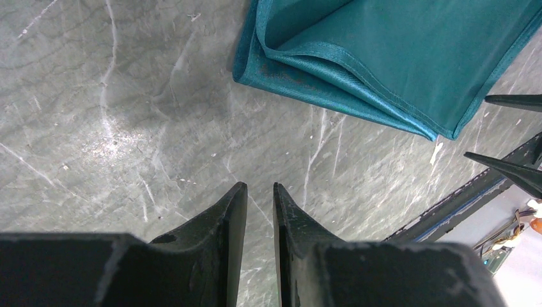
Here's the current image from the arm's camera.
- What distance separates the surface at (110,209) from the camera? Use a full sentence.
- The z-distance from the camera to the surface at (110,209) is 17.2 centimeters.
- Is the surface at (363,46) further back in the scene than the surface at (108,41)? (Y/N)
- Y
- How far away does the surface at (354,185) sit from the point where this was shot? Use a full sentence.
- From the viewpoint of this photo, the surface at (354,185) is 28.3 centimeters away.
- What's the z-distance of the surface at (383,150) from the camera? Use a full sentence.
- The range from the camera to the surface at (383,150) is 27.5 centimeters.
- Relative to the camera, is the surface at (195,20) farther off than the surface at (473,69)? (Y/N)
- N
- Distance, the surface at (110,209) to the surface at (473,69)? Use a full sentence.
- The distance separating the surface at (110,209) and the surface at (473,69) is roughly 32.9 centimeters.
